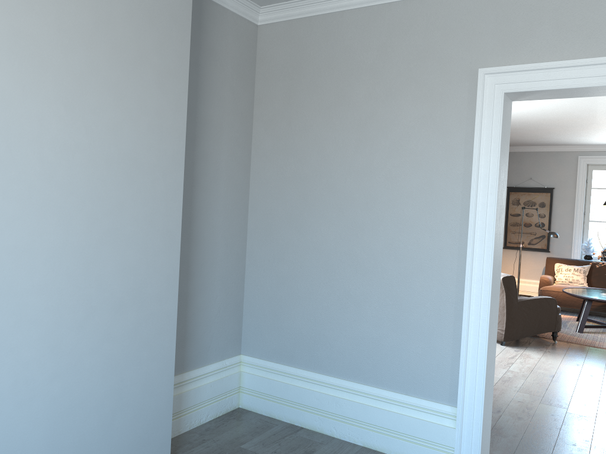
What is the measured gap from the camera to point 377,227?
3146 millimetres

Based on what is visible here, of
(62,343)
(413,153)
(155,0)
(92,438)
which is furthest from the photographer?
(413,153)

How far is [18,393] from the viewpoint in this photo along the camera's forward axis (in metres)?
2.05

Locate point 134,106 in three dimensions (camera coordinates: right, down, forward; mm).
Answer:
(-784, -547, 2443)

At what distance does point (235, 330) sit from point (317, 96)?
1.67 metres

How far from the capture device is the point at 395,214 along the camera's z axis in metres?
3.09

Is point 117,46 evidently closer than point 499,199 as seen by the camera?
Yes

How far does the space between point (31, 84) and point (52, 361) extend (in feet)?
3.66

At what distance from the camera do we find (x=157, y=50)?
8.32 feet

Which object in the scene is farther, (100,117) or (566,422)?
(566,422)

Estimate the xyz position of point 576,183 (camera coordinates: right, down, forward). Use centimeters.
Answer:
(468, -69, 897)

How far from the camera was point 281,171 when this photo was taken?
3517 mm

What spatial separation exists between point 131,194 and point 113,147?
0.23 meters

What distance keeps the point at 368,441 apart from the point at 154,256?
5.51ft

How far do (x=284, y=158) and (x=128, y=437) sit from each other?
1.91m

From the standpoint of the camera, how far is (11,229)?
6.54ft

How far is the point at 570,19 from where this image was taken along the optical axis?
2.60 m

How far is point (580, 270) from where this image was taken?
8271mm

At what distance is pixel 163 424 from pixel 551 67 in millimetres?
2679

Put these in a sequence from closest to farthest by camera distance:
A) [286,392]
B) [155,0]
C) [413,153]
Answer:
[155,0] → [413,153] → [286,392]

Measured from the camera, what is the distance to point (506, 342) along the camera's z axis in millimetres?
6002

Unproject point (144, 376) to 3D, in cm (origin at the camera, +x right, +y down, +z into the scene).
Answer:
(-78, 76, 260)

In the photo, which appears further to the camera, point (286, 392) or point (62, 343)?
point (286, 392)
